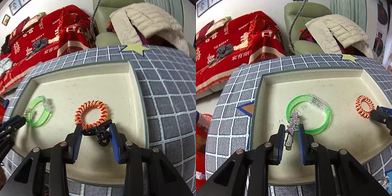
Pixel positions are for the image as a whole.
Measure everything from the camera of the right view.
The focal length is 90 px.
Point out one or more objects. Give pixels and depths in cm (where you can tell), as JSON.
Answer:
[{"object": "cream tray", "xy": [321, 84], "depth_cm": 21.6}, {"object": "green bangle", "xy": [308, 114]}, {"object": "quilted jacket", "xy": [340, 31], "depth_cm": 44.7}, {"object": "star hair clip", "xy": [293, 122], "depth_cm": 13.7}, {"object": "sofa", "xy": [230, 50], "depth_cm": 87.6}, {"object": "green armchair", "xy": [303, 25], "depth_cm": 84.7}]

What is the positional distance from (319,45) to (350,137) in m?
0.597

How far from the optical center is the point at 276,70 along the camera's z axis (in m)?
0.277

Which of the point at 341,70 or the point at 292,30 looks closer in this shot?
the point at 341,70

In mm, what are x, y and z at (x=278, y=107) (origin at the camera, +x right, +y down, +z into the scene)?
(-30, 18, 178)

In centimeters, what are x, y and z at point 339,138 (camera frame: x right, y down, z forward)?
(7.5, 6.5, 12.7)

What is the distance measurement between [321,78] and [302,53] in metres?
0.404

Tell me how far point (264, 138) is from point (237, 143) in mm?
59

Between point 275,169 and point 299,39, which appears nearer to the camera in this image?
point 275,169

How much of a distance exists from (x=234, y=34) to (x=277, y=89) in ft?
4.752

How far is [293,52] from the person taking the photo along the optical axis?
0.679m

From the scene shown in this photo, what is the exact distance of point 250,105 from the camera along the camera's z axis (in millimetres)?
189

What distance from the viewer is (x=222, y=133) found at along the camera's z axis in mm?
142

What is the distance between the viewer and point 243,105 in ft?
0.619

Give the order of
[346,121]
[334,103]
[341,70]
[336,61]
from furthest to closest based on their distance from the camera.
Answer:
1. [336,61]
2. [341,70]
3. [334,103]
4. [346,121]

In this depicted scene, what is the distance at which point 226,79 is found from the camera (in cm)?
80.4

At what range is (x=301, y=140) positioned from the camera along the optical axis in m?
0.083

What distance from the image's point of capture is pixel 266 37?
0.627 m
